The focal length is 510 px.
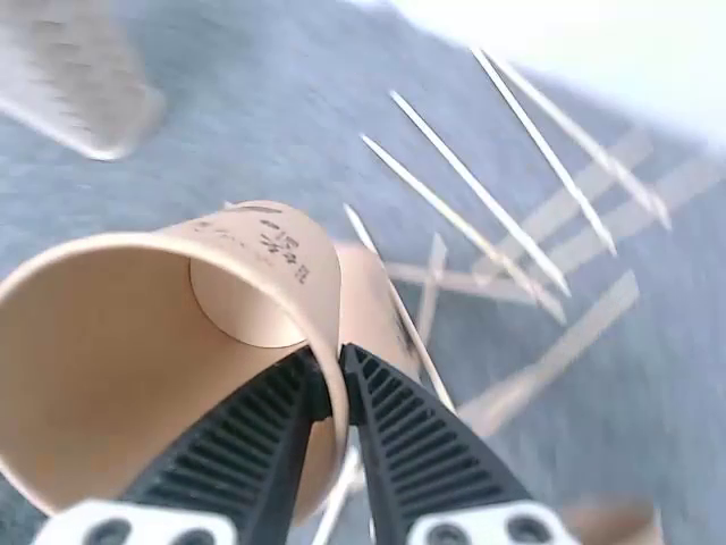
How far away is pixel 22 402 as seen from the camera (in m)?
0.120

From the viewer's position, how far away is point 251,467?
0.287 feet

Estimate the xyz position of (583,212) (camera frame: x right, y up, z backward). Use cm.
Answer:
(16.3, 4.7, -40.0)

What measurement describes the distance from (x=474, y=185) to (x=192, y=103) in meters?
0.237

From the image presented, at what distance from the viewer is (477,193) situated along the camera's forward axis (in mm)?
401

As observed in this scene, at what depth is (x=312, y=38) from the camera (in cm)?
44.7

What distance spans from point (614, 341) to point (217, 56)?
388mm

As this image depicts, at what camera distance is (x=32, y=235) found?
36.7 cm

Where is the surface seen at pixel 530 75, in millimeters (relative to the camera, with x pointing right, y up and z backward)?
(135, 171, -445)

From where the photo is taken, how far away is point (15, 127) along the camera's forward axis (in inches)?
15.52

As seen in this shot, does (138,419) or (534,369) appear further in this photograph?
(534,369)

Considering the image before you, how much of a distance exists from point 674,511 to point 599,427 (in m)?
0.067

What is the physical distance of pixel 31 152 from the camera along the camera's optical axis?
0.390 m

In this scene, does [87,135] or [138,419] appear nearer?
[138,419]

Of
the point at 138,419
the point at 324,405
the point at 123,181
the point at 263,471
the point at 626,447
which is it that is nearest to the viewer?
the point at 263,471

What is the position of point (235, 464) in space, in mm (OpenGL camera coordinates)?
(-24, -33, -88)

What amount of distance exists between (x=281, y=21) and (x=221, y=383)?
38.1 centimetres

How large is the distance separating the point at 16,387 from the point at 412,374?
250mm

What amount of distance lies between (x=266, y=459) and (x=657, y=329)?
35.7cm

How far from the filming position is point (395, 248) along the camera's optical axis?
14.99 inches

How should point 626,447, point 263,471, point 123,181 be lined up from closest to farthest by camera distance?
point 263,471, point 626,447, point 123,181

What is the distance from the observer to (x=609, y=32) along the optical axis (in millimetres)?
391

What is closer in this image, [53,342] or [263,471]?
[263,471]
